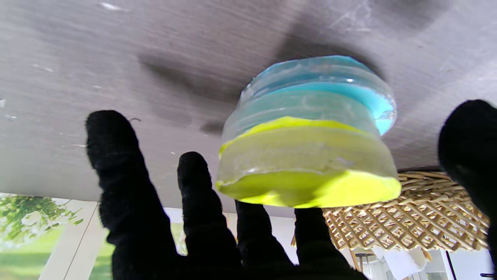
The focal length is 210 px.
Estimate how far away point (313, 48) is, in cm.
9.3
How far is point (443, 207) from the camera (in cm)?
19.0
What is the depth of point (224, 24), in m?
0.08
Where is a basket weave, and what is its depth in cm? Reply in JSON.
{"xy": [432, 220], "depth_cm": 18.6}
